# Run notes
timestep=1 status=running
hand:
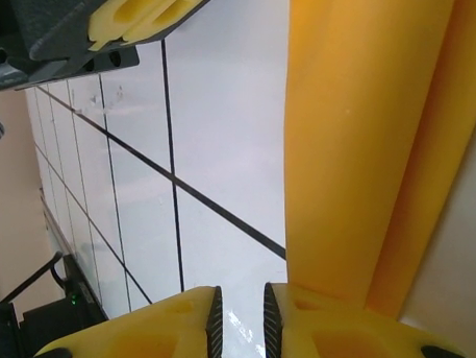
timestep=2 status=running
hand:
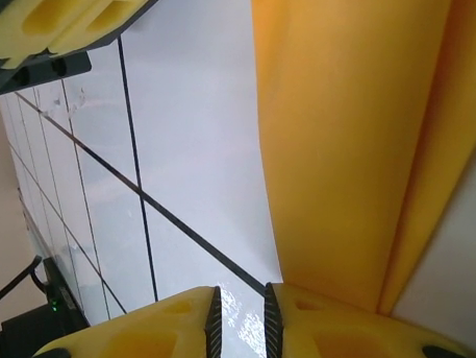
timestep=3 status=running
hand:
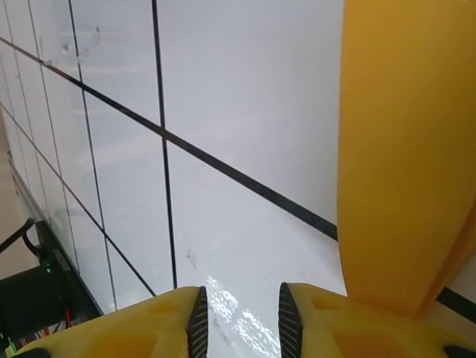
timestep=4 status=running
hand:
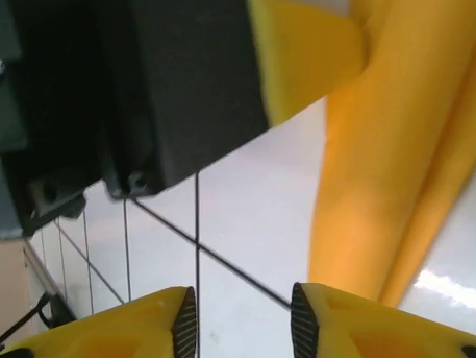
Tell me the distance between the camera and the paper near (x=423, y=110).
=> 10.6 cm.
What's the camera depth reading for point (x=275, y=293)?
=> 18.4 cm.
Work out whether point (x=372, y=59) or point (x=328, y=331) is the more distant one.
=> Point (x=372, y=59).
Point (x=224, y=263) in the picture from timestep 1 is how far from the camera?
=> 16.2 cm.
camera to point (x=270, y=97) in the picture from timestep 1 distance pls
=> 11.4 cm.
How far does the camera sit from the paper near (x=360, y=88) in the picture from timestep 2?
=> 5.8 cm.
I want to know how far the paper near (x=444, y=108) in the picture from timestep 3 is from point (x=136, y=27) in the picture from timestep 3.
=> 12.5 cm.
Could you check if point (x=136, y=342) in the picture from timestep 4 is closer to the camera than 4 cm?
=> Nope.
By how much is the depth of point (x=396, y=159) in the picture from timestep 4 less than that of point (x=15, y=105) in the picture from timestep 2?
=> 31.1 cm.
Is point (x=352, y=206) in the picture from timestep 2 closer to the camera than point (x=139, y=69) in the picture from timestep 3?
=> Yep.
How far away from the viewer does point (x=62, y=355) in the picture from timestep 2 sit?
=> 6.4 cm.
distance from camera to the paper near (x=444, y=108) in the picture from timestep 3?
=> 6.5 cm.
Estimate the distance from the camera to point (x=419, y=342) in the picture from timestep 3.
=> 6.6 cm.
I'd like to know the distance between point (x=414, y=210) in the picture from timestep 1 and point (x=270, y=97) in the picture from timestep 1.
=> 5.1 cm.
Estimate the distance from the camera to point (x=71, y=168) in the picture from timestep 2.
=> 27.3 cm.
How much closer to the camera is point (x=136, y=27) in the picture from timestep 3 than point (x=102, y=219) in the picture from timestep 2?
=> 8.3 cm.
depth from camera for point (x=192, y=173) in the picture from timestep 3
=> 15.0 cm.
